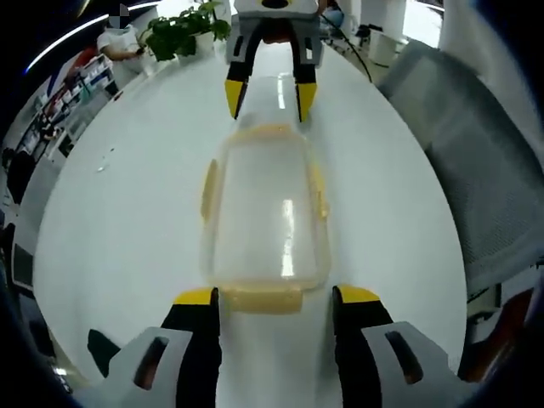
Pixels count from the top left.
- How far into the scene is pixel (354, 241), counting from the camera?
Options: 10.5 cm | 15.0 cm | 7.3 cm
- 15.0 cm
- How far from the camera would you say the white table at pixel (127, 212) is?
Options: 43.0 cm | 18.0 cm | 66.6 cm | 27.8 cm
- 18.0 cm
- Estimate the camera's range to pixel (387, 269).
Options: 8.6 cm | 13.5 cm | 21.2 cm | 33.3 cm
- 13.5 cm
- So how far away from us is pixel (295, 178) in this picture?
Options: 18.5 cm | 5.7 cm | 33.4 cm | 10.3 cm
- 18.5 cm
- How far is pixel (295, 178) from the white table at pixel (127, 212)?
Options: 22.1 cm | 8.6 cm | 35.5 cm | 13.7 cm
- 22.1 cm
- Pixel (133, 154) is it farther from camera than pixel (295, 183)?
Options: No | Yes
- Yes
